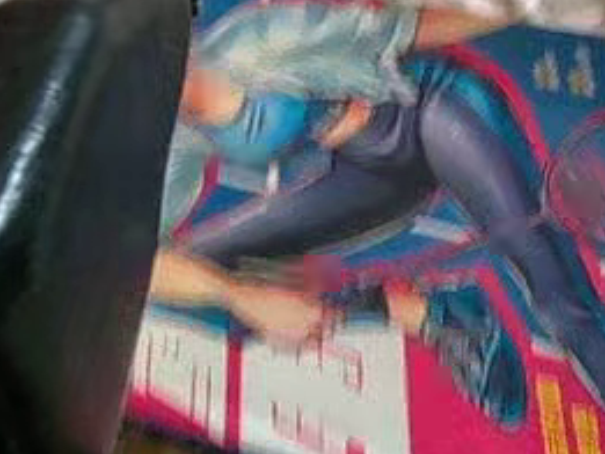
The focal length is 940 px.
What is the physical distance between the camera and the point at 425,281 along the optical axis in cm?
25.1

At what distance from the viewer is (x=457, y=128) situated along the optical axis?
0.272 meters

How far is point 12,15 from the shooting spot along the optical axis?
71 mm

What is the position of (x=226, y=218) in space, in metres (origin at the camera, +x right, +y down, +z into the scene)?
(-0.021, -0.003, 0.266)

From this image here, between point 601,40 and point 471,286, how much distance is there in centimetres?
9.1

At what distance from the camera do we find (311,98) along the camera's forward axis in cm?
28.3

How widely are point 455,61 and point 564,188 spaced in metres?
0.054

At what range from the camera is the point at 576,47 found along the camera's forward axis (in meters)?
0.277

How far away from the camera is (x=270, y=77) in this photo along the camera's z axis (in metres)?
0.288

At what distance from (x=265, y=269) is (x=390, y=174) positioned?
0.045m

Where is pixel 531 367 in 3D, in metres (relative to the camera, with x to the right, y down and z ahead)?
(0.059, 0.036, 0.239)

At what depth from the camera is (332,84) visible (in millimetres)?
285

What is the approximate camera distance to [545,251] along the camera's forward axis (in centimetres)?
25.2

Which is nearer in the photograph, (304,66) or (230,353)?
(230,353)

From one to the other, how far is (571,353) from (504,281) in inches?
1.00

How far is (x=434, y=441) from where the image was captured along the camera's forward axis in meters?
0.233

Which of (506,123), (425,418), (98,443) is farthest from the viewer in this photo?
(506,123)

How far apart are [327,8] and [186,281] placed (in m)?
0.103

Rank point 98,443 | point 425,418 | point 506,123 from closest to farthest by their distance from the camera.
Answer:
point 98,443
point 425,418
point 506,123

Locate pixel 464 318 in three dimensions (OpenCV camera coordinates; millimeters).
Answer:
(43, 24, 246)

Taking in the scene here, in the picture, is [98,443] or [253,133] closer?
[98,443]

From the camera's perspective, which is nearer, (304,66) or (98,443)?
(98,443)
